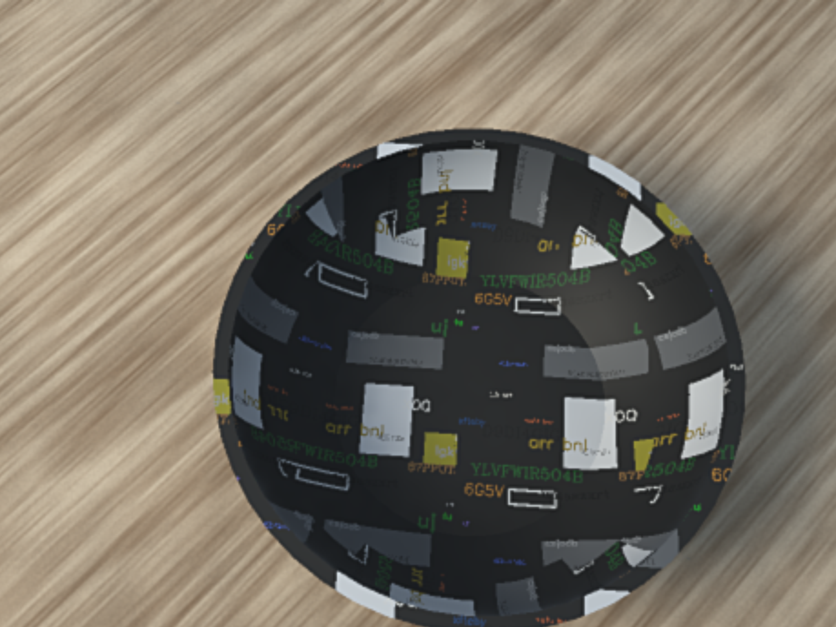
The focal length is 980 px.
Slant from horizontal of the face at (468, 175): 66 degrees
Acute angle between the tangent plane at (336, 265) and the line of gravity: 40 degrees
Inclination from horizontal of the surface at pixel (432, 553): 41 degrees
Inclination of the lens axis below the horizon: 68 degrees
